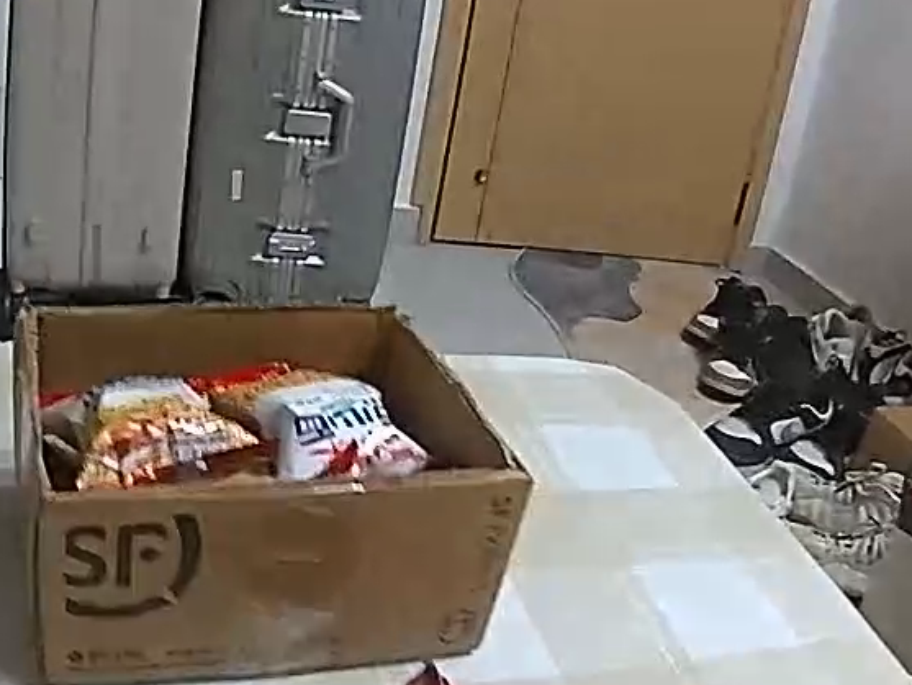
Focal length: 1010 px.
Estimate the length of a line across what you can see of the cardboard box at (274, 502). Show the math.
Actual span ≈ 23.0 cm
Edges: (265, 308), (283, 672)
Span in pixels = √((283 − 265)² + (672 − 308)²) = 364 px
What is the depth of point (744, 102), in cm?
259.6
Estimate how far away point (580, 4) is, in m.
2.358
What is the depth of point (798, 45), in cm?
255.1
